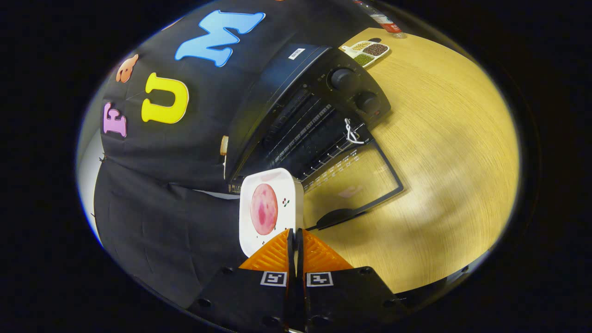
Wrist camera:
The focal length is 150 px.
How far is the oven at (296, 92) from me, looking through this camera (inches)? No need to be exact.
6 inches.

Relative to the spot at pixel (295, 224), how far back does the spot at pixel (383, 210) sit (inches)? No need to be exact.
3 inches.

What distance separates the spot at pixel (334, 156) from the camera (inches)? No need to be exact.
11 inches.

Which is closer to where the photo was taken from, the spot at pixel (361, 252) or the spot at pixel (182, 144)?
The spot at pixel (361, 252).

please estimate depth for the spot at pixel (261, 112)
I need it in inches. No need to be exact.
8 inches.

